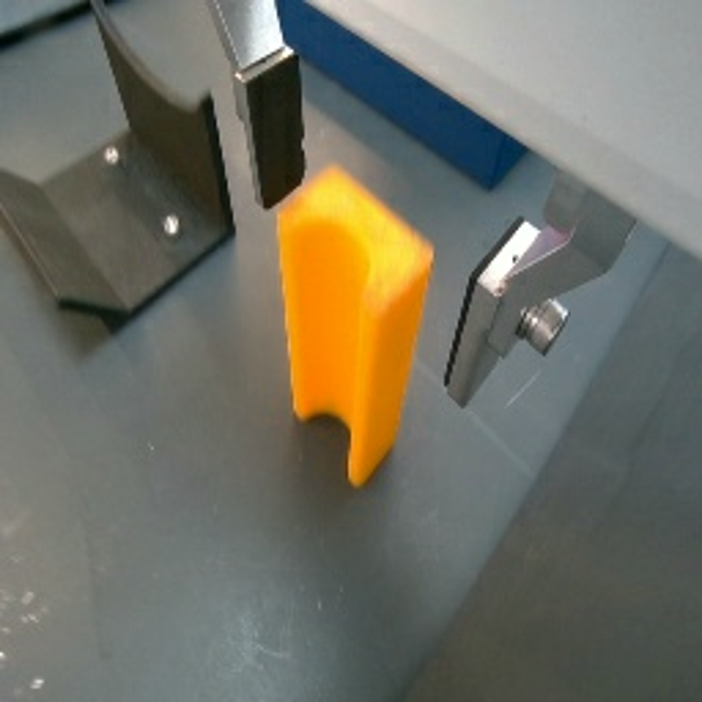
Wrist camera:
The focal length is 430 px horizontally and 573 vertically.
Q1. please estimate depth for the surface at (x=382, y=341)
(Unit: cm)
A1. The depth is 13.9 centimeters.

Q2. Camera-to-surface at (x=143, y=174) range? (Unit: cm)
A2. Estimated at 29.7 centimeters.

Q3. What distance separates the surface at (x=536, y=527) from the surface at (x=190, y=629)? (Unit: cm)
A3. 15.1 centimeters

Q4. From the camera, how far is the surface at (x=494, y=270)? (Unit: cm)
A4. It's 11.0 centimeters away.

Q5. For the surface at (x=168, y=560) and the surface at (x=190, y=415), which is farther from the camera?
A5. It would be the surface at (x=190, y=415).

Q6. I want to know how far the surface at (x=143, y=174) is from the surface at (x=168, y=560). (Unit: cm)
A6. Approximately 20.4 centimeters.

